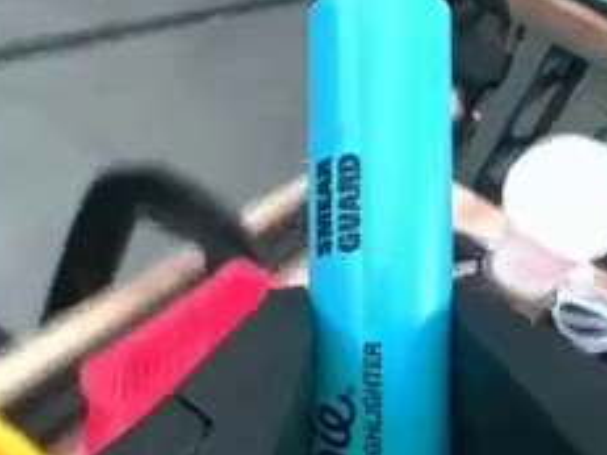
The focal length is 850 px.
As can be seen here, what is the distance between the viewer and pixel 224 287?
35.2cm

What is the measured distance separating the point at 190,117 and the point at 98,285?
2139mm

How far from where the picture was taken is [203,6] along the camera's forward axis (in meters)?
3.376

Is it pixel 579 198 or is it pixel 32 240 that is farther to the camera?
pixel 32 240

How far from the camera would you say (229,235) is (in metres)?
0.425

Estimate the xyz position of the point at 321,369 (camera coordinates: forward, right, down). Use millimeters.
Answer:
(96, 2, 16)

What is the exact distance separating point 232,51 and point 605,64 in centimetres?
174.5

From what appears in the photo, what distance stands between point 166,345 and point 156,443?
0.259 m

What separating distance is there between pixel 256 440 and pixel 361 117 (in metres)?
0.043

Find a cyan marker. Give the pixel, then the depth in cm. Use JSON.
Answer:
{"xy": [382, 151], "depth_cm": 9.6}

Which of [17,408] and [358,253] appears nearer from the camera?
[358,253]

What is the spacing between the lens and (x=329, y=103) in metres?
0.099

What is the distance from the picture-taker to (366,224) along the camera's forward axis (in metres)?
0.095

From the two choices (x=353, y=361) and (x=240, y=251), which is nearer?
(x=353, y=361)

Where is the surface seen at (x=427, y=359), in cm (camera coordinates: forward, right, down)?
(9.5, 1.4, 1.4)

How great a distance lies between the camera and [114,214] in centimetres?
44.0

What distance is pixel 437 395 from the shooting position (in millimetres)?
96

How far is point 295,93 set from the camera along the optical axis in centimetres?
299.3
